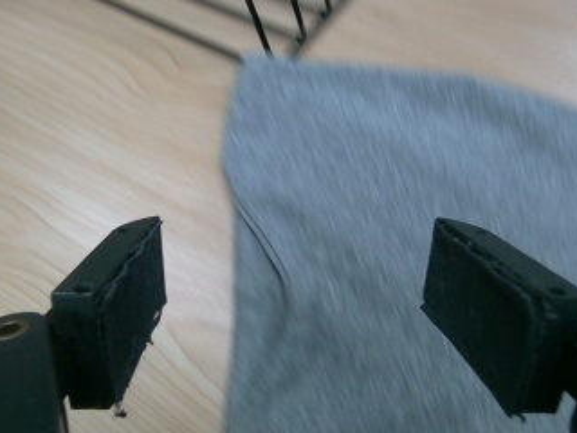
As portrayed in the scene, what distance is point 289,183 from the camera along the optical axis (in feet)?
0.58

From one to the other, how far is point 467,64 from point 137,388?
0.23 metres

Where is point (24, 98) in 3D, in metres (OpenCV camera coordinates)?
(-0.140, -0.063, 0.197)

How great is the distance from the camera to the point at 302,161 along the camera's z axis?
183 millimetres

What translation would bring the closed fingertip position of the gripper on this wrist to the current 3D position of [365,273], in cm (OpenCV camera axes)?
(2.9, 1.6, 4.5)

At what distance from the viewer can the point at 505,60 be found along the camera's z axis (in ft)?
0.76

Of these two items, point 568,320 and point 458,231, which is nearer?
point 568,320

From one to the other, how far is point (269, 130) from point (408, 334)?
0.11 meters

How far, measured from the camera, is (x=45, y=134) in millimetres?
186

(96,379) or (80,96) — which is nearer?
(96,379)

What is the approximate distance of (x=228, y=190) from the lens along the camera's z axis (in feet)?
0.58

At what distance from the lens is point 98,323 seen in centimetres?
6.2

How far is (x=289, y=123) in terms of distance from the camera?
0.19m

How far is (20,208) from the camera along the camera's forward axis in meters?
0.17

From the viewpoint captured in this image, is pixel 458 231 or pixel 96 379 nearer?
pixel 96 379

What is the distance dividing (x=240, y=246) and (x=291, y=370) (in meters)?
0.05

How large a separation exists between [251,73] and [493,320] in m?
0.17

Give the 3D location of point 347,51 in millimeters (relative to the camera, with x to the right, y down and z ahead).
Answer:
(33, -95, 228)

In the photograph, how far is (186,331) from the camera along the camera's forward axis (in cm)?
14.5

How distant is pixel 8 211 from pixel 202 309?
0.10 m

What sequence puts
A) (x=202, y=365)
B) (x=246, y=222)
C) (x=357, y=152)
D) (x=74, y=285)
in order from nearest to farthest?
(x=74, y=285) < (x=202, y=365) < (x=246, y=222) < (x=357, y=152)

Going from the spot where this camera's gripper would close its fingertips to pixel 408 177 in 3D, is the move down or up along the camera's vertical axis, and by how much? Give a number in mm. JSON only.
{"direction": "up", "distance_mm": 24}

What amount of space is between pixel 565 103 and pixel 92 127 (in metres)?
0.24

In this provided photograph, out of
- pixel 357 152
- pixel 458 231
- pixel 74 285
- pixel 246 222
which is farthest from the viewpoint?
pixel 357 152

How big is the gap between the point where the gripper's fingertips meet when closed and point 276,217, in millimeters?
55

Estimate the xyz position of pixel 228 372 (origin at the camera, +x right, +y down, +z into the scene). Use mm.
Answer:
(-22, 56, 139)

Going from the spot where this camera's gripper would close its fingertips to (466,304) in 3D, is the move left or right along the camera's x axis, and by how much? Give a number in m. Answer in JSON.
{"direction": "right", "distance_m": 0.037}
